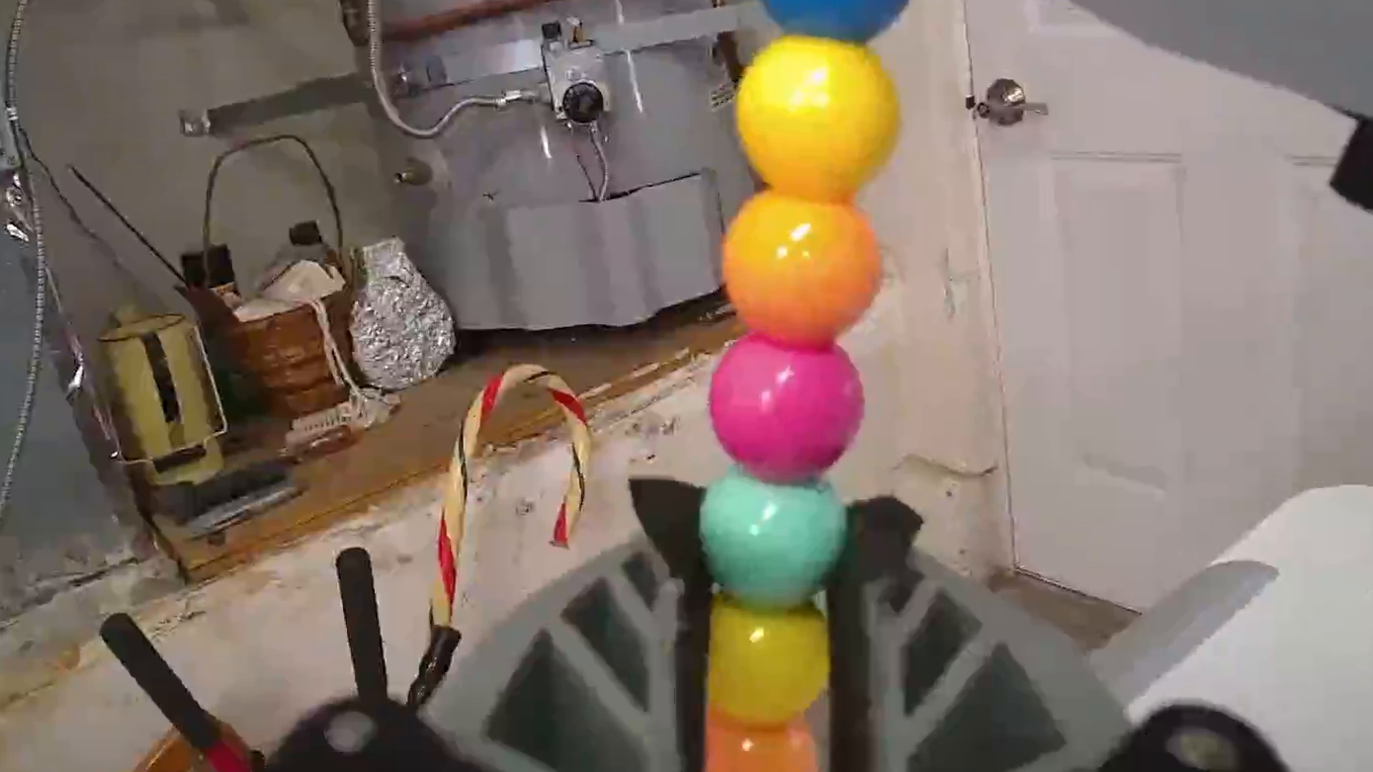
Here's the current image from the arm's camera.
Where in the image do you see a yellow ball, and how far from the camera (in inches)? (809, 121), 3.7 inches
